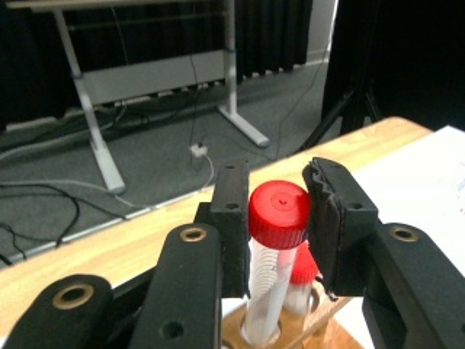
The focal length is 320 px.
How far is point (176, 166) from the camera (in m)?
1.490
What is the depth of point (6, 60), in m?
1.558
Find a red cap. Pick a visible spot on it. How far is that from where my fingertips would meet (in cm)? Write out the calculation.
Where the fingertips would meet: at (276, 196), depth ≈ 11.4 cm
Red cap: at (278, 207), depth ≈ 8.8 cm
Forward = object depth − fingertip depth = 8.8 − 11.4 = -2.6 cm
Right of the fingertips ≈ -0.2 cm
Down from the fingertips ≈ 0.1 cm
Straight-line distance = √(forward² + right² + down²) = √((-2.6)² + (-0.2)² + 0.1²) = 2.6 cm
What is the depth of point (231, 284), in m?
0.080
